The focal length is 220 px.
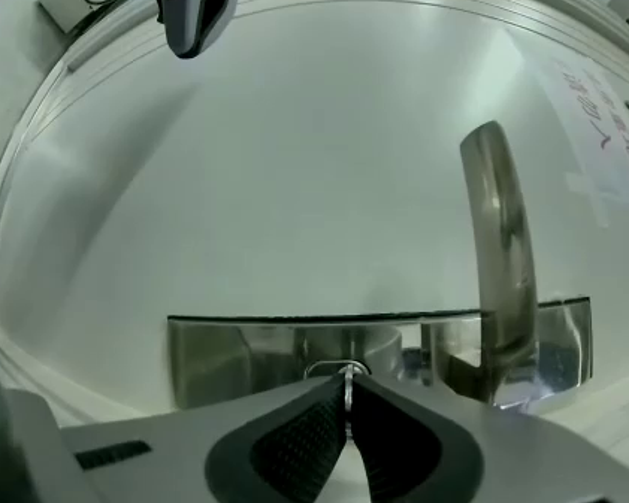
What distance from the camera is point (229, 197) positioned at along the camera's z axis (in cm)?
16.1

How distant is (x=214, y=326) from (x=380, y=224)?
121mm

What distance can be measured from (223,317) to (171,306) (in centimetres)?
4.5

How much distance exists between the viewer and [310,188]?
15.1cm

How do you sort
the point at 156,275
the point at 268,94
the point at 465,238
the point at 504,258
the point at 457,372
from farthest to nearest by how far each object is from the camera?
the point at 268,94
the point at 156,275
the point at 465,238
the point at 457,372
the point at 504,258

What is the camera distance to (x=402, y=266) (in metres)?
0.128

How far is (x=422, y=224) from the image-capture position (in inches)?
5.21

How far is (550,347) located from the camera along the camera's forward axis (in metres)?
0.091

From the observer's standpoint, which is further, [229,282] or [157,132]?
[157,132]

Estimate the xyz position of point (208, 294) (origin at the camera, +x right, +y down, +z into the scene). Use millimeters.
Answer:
(-71, 28, 145)

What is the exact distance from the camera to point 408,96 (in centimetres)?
15.9

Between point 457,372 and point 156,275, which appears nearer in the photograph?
point 457,372

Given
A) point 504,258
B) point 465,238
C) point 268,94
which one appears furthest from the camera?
point 268,94

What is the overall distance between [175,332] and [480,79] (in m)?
0.327

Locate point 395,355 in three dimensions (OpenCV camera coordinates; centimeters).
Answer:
(4.2, 5.6, 10.7)

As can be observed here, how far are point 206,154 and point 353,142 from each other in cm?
11.7

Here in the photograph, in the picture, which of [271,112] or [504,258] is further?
[271,112]

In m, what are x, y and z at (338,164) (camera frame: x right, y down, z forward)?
(0.016, -0.060, 0.153)

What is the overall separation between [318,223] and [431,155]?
0.310 ft

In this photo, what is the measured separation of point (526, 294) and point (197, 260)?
0.591ft

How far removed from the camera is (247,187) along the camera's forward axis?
0.526ft

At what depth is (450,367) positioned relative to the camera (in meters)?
0.097

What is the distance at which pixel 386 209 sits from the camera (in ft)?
0.455
